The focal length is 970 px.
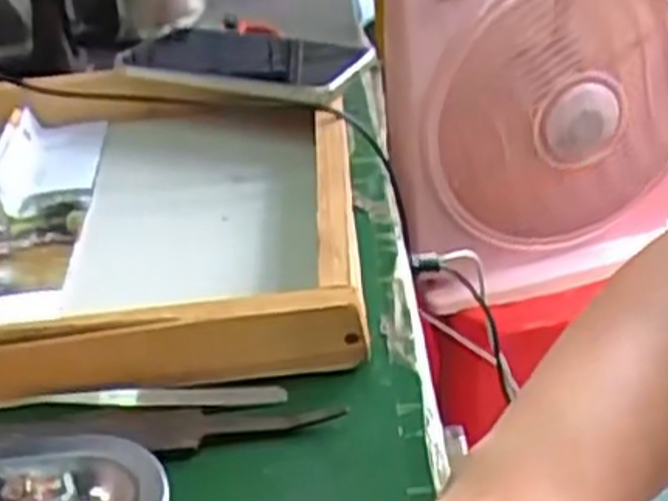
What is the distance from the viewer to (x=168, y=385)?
0.423 m

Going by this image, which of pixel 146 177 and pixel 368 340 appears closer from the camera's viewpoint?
pixel 368 340

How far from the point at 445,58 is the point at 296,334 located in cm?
45.7

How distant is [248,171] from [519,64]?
344 mm

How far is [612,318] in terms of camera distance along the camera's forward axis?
349 mm

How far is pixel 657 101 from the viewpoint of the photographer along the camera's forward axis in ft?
2.924

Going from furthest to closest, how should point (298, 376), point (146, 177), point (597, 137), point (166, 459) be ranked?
point (597, 137) > point (146, 177) > point (298, 376) > point (166, 459)

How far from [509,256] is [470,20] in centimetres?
25.1

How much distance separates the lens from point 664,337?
328 mm

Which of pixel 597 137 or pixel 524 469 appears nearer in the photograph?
pixel 524 469

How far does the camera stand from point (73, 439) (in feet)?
1.266

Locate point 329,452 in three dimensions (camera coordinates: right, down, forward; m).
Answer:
(-0.002, 0.081, 0.392)

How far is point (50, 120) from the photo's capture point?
64.6cm

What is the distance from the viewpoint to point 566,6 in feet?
2.722

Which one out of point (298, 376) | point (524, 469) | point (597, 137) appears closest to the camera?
point (524, 469)

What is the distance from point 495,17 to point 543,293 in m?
0.299

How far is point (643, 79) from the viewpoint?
34.42 inches

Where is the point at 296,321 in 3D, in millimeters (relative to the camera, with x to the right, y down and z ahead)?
(-16, 31, 416)

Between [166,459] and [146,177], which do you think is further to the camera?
[146,177]

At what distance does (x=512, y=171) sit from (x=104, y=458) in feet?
1.941

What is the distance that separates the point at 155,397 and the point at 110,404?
19 millimetres

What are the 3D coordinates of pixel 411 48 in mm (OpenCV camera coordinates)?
(63, -164, 781)

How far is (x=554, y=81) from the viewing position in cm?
84.9
